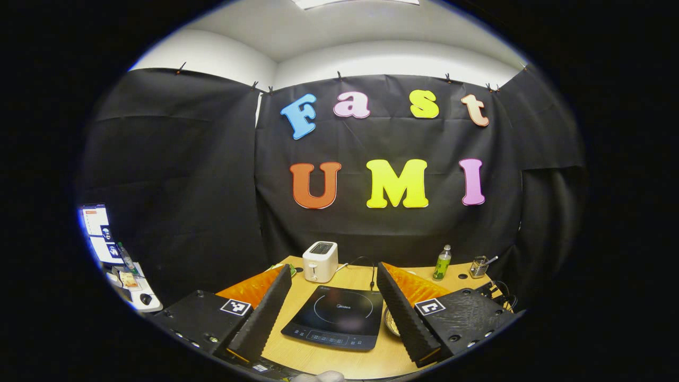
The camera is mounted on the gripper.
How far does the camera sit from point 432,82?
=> 744mm.
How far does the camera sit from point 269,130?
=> 988mm.
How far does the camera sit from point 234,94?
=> 754mm.
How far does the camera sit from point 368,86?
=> 835mm.
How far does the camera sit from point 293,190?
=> 974mm.
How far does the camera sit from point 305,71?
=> 1142mm.
